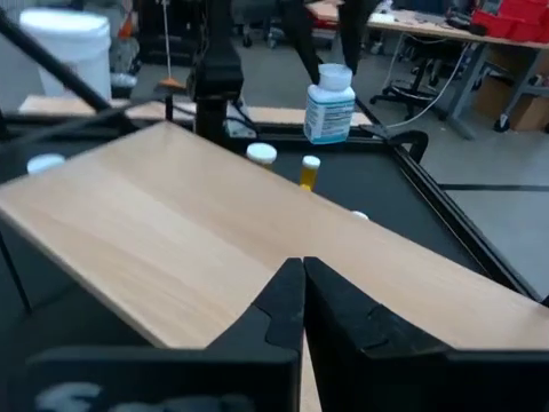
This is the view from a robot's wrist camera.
Q1. Tell me how far into the scene the surface at (543, 132) sits, measured from the camera. In centimetres, please.
A1. 335 cm

Q2. the surface at (248, 30) vs the surface at (483, 55), which is further away
A2. The surface at (248, 30)

Q3. Tell me the distance between the camera and the surface at (106, 73). In centimetres, please.
A3. 219 cm

Q4. Quick one: depth of the surface at (253, 175) (centimetres)?
A4. 36 cm

Q5. Pick the farther one: the surface at (263, 38) or the surface at (20, 224).
A5. The surface at (263, 38)

Q6. Tell me how far it is between the surface at (263, 38) and the surface at (253, 175). In centimetres, please.
A6. 429 cm

